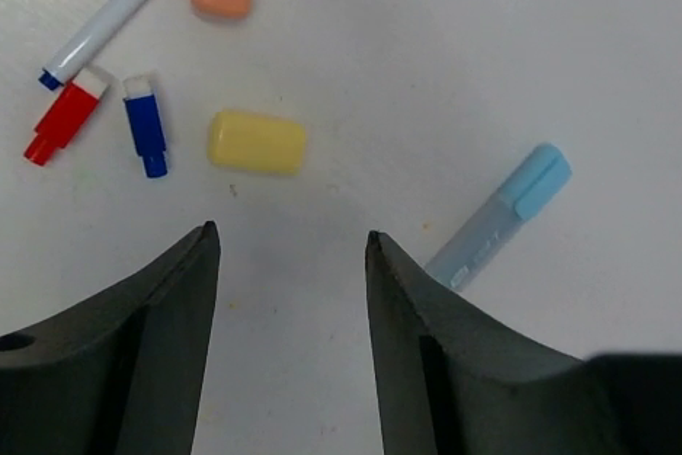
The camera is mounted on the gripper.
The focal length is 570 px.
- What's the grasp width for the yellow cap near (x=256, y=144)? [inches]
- 1.0 inches.
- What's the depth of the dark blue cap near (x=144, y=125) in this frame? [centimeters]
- 22.5 centimeters.
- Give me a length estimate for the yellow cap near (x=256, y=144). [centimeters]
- 4.1 centimeters.
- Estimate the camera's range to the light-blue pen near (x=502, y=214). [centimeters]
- 30.5 centimeters.
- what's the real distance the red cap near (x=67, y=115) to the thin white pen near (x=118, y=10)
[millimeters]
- 45 millimeters.
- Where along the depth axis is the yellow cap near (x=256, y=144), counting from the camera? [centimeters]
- 23.8 centimeters.
